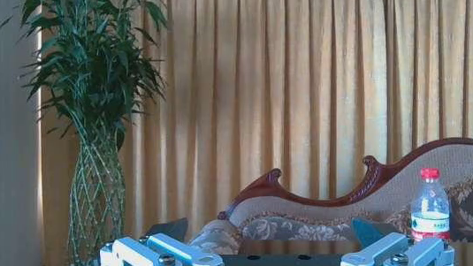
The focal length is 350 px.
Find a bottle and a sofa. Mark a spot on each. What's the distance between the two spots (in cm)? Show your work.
Bottle: pixel (430, 205), depth ≈ 64.2 cm
Sofa: pixel (359, 210), depth ≈ 195.3 cm
Offset in the image plane ≈ 37.4 cm
Depth offset = 195.3 - 64.2 = 131.1 cm
Total distance = √(offset in the image plane² + depth offset²) = √(37.4² + 131.1²) = 136.3 cm
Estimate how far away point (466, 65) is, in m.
2.566
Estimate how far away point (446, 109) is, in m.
2.570
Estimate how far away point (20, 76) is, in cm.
239.6
